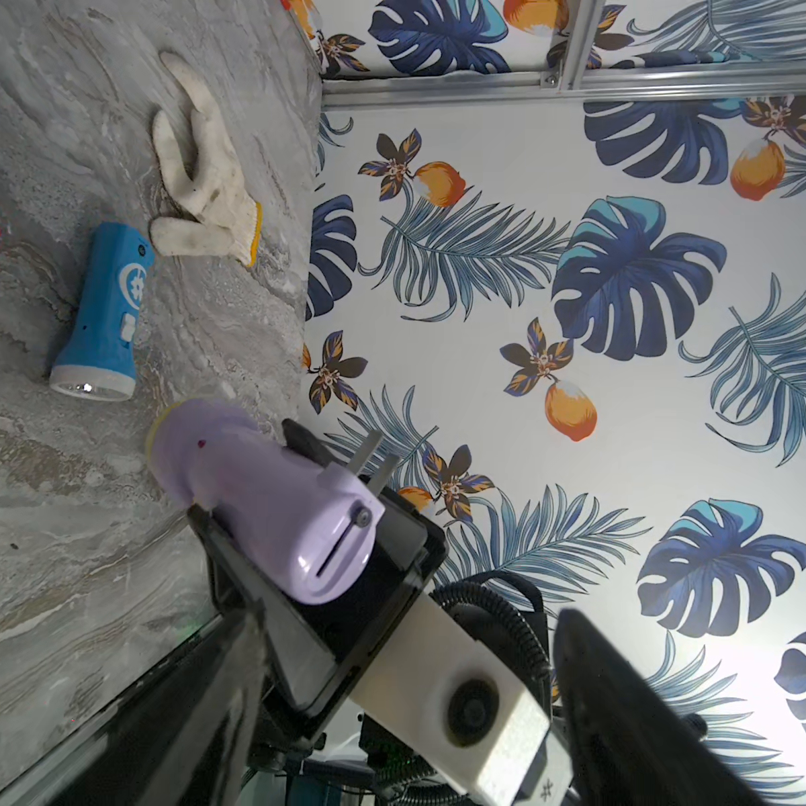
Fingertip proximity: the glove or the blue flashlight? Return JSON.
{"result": "blue flashlight"}

